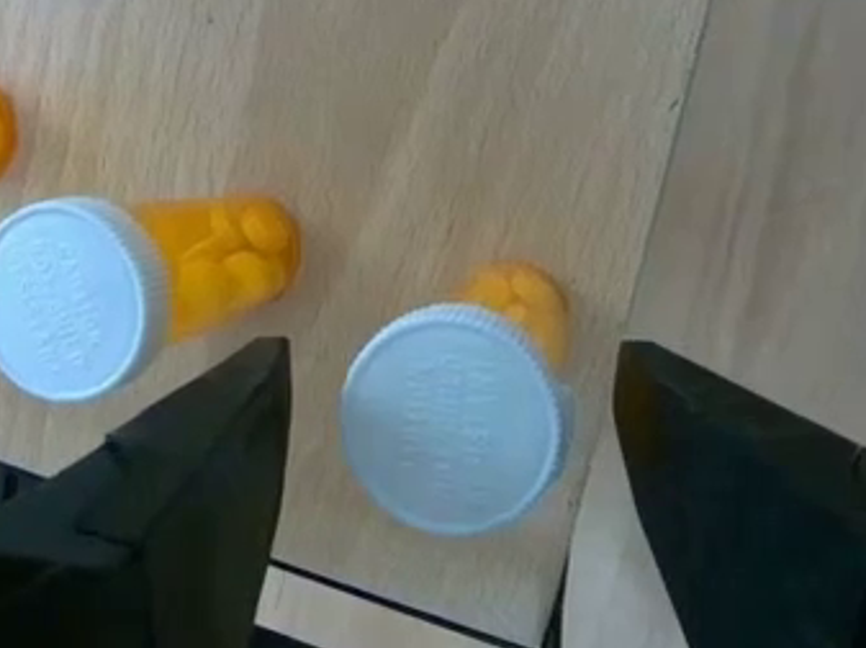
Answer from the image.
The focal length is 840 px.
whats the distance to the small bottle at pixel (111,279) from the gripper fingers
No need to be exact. I'd put it at 5 cm.
